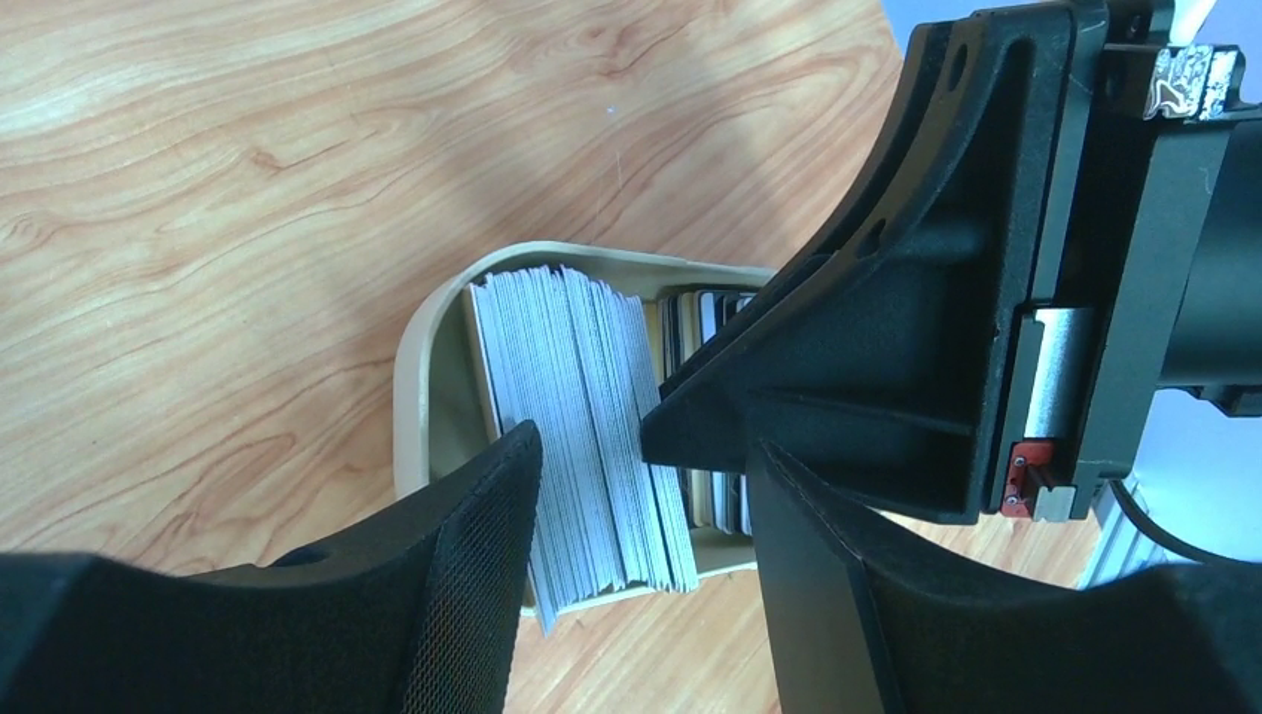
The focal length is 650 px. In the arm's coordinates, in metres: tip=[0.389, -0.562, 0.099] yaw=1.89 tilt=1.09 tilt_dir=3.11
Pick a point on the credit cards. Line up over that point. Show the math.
Credit cards: pixel (581, 402)
Spot straight below the gripper: (599, 442)
Gap right in the picture ≈ -0.005 m
Gap up in the picture ≈ 0.010 m
Picture right, in the arm's axes = (cos(yaw), sin(yaw)) = (cos(1.89), sin(1.89)) = (-0.314, 0.949)
Picture up, in the arm's axes = (-sin(yaw), cos(yaw)) = (-0.949, -0.314)
Move = gap right * picture right + gap up * picture up = -0.005 * (-0.314, 0.949) + 0.010 * (-0.949, -0.314) = (-0.008, -0.008) m
New position = tip + move = (0.389, -0.562) + (-0.008, -0.008) = (0.381, -0.570) m
Distance to move = sqrt((-0.008)^2 + (-0.008)^2) = 0.011 m
Lined up already (within 0.02 m)? 0.011 < 0.02, so yes
